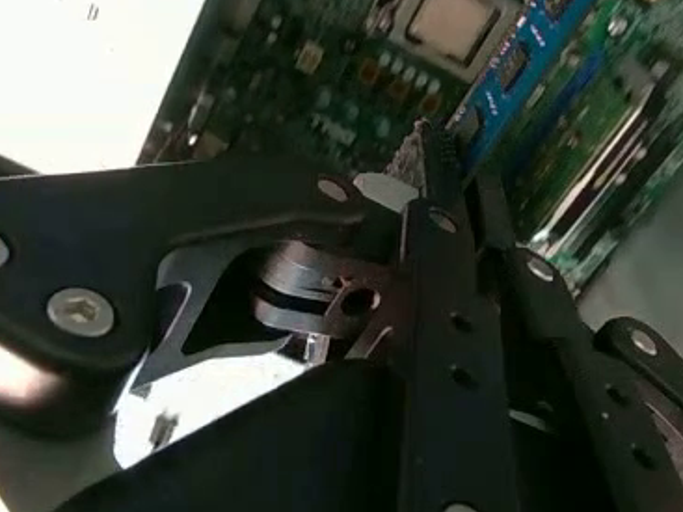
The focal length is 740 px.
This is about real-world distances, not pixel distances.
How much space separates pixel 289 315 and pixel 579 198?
0.26 m

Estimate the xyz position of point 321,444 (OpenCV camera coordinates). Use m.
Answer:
(-0.002, 0.020, 0.078)

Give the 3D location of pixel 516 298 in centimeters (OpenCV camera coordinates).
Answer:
(2.8, 0.7, 11.8)

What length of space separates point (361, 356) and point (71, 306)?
0.143ft

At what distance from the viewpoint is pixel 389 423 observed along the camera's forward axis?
0.268 ft

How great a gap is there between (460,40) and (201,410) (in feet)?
1.04

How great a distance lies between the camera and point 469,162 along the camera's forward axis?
0.506 ft

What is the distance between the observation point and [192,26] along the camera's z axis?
236 millimetres

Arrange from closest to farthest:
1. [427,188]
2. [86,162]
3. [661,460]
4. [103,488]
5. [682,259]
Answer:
[103,488], [661,460], [427,188], [86,162], [682,259]

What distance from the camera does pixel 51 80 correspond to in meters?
0.25

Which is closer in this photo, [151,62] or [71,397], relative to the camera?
[71,397]

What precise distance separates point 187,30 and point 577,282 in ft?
0.97

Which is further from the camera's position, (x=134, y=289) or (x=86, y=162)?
(x=86, y=162)

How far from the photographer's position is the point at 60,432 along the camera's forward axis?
77mm

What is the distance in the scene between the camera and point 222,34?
1.250ft

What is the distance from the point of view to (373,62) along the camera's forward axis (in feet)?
1.24

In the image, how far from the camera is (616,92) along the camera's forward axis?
328 millimetres

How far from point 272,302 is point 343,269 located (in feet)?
0.04

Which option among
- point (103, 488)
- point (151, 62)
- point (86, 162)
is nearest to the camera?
point (103, 488)

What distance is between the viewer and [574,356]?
10.1 cm

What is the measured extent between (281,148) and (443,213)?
0.29 meters

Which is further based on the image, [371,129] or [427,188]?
[371,129]

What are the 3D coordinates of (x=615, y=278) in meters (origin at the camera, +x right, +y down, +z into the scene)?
(0.160, 0.013, 0.421)
